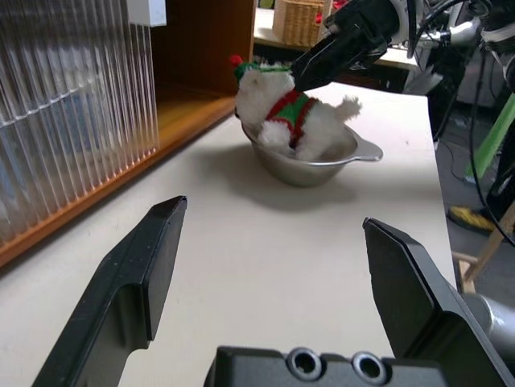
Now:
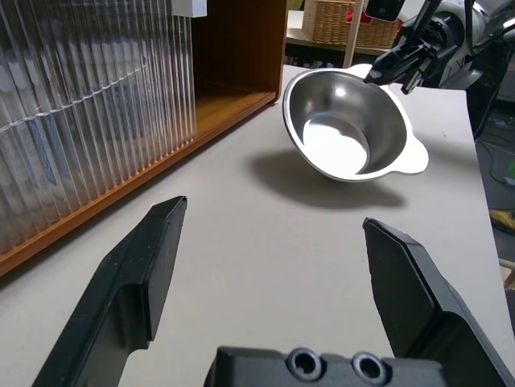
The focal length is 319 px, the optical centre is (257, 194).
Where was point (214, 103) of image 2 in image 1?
[179, 109]
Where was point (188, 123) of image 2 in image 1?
[150, 132]
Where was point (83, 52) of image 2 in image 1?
[26, 64]
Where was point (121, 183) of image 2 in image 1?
[76, 200]
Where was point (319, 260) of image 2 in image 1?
[283, 278]
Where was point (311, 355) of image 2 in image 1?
on the gripper
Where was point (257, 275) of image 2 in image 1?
[219, 296]
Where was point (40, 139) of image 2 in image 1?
out of view
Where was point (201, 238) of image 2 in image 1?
hidden
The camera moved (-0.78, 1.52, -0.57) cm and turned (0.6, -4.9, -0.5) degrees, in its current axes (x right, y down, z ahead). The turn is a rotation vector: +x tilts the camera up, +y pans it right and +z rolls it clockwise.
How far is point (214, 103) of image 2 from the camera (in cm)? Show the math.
In image 1: (179, 109)
Lens distortion: small
Without the rotation = (179, 109) rotated by (-0.6, 4.9, 0.5) degrees = (208, 113)
Parallax in y = 113 - 103 = 10 px
Pixels from centre = 113 - 194 = -81 px
Depth = (focal length × move down - pixels from centre × move ahead) / parallax = (319 × 1.52 - (-81) × (-0.57)) / 10 = (484.88 - 46.17) / 10 = 438.71 / 10 = 43.9 cm
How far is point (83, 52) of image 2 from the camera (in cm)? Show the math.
In image 1: (26, 64)
Lens distortion: small
Without the rotation = (26, 64) rotated by (-0.6, 4.9, 0.5) degrees = (67, 73)
Parallax in y = 73 - 52 = 21 px
Pixels from centre = 73 - 194 = -121 px
Depth = (focal length × move down - pixels from centre × move ahead) / parallax = (319 × 1.52 - (-121) × (-0.57)) / 21 = (484.88 - 68.97) / 21 = 415.91 / 21 = 19.8 cm
